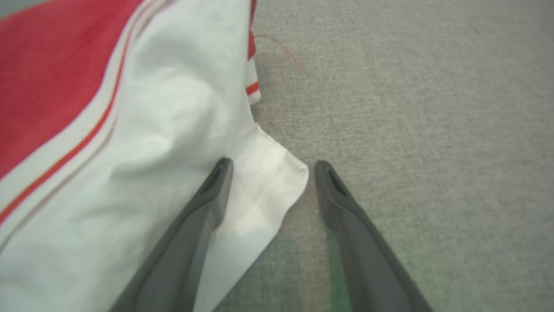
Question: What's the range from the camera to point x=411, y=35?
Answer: Maybe 13.9 cm.

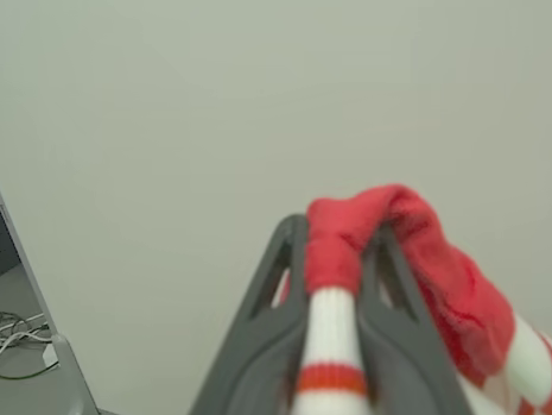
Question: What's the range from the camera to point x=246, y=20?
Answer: Maybe 62.9 cm.

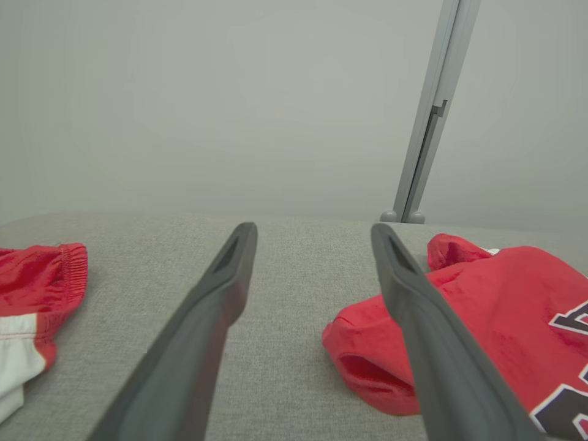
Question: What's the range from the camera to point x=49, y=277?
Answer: Maybe 25.0 cm.

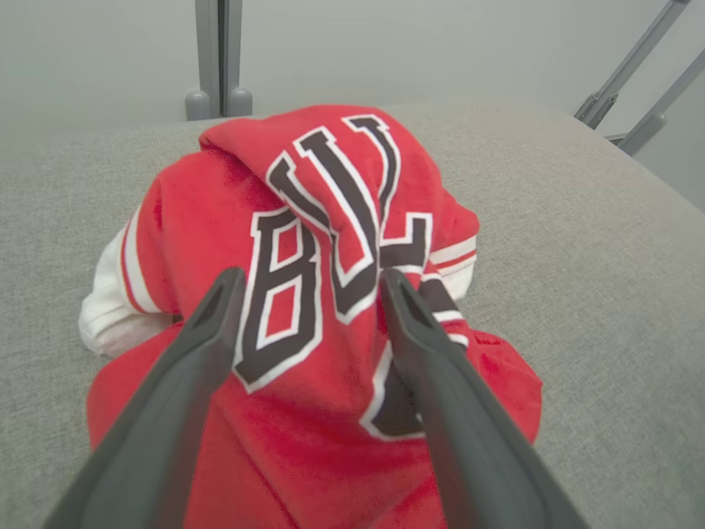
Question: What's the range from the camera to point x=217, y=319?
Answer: Maybe 8.1 cm.

